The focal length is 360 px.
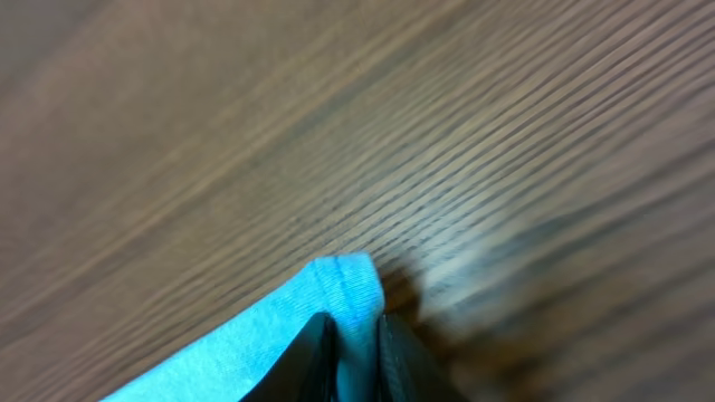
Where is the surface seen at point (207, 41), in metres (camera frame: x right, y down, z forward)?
(-0.076, -0.082, 0.187)

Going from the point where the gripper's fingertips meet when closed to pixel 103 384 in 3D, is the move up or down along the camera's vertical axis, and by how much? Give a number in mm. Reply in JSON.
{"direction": "down", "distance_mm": 47}

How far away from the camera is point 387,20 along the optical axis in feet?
0.49

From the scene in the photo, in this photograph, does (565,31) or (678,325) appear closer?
(678,325)

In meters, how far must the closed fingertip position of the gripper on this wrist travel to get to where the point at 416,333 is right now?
0.03

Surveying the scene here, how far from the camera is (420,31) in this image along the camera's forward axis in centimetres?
14.3

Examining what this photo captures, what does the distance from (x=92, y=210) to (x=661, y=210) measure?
0.24 m

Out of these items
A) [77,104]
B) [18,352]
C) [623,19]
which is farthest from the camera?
[77,104]

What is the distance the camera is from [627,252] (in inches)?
4.03

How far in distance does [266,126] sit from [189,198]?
4.9 centimetres

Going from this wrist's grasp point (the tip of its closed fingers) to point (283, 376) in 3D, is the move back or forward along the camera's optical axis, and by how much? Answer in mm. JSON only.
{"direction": "back", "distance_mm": 34}

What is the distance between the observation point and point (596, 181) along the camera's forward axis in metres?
0.11

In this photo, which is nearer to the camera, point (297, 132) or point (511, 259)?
point (511, 259)

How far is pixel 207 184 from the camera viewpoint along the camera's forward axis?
16.4 centimetres

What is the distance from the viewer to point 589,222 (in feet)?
0.35

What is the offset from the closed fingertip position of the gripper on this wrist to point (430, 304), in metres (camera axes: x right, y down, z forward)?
(0.025, -0.001, 0.023)

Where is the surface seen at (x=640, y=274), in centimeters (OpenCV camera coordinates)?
(8.0, 2.1, 10.0)

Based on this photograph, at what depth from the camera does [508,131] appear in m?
0.12

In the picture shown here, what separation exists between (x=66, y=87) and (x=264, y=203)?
0.575ft

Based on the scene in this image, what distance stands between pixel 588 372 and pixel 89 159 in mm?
244

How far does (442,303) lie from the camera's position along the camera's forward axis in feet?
0.38

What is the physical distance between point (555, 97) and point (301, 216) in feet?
0.33

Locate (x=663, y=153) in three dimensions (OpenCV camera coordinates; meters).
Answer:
(0.090, -0.013, 0.105)

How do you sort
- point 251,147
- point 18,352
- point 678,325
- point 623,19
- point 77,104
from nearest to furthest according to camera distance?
point 678,325
point 623,19
point 251,147
point 18,352
point 77,104

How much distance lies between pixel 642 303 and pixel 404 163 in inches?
3.19

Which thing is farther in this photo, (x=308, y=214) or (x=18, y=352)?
(x=18, y=352)

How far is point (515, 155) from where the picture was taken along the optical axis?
0.12 meters
